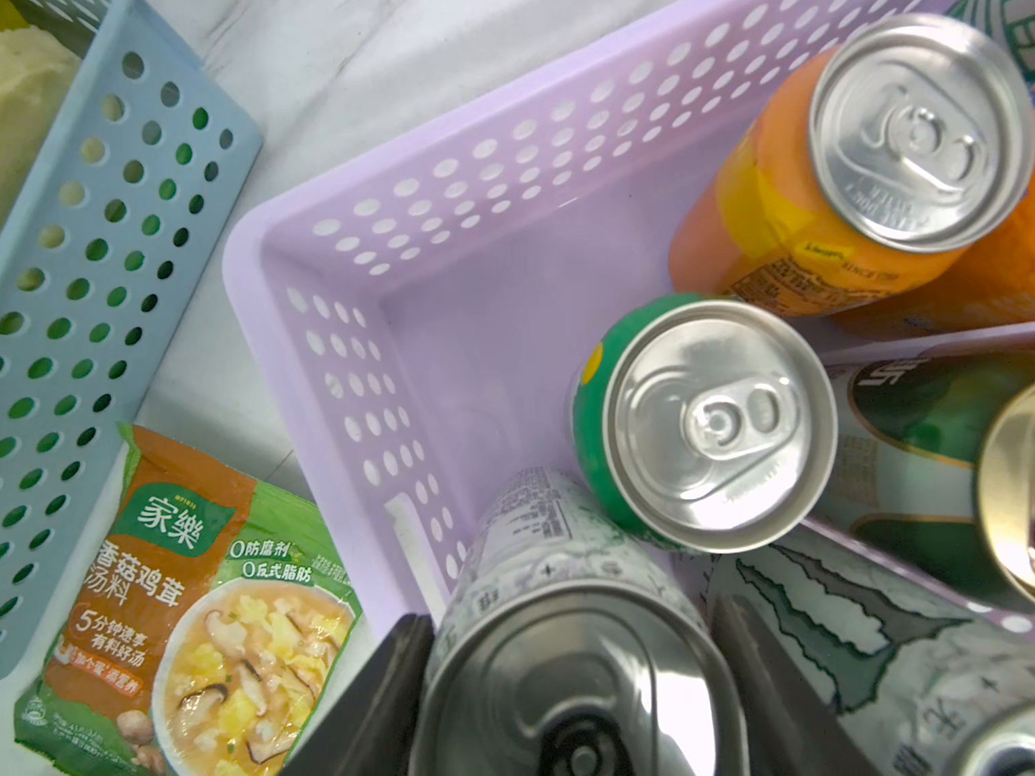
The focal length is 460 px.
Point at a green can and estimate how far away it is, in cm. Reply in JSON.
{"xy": [701, 391], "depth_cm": 10.5}
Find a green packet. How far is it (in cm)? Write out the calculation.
Position in the image: (213, 616)
Edge pixels: (79, 591), (325, 685)
Size in the image = sqrt((325 - 79)^2 + (685 - 591)^2) = 263 px
Physical size: about 11.5 cm
Depth = focal length * physical size / size in the image = 460 * 11.5 / 263 = 20.1 cm
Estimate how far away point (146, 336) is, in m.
0.20
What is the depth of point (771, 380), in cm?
10.3
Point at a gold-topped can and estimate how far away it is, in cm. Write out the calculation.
Position in the image: (1004, 472)
Edge pixels: (987, 602), (1013, 351)
Size in the image = sqrt((1013 - 987)^2 + (602 - 351)^2) = 252 px
Physical size: about 6.0 cm
Depth = focal length * physical size / size in the image = 460 * 6.0 / 252 = 11.0 cm
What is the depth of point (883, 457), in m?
0.13
